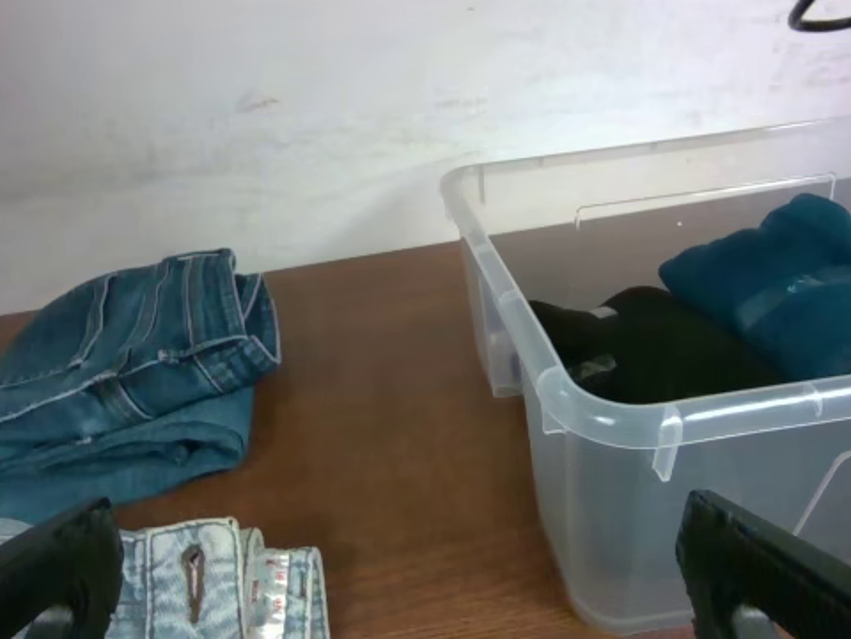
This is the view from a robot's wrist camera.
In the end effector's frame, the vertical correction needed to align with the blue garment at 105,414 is 13 cm down.
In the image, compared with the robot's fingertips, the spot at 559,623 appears lower.
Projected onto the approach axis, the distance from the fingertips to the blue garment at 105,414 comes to 21 cm.
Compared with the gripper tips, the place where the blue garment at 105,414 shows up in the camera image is higher.
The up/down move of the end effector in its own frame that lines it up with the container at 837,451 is 5 cm down.
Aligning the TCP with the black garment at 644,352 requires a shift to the right.
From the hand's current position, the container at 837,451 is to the right.
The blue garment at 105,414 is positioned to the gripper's left.
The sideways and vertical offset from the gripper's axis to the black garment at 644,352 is 13 cm right and 8 cm down.
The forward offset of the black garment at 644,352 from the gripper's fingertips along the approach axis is 20 cm.
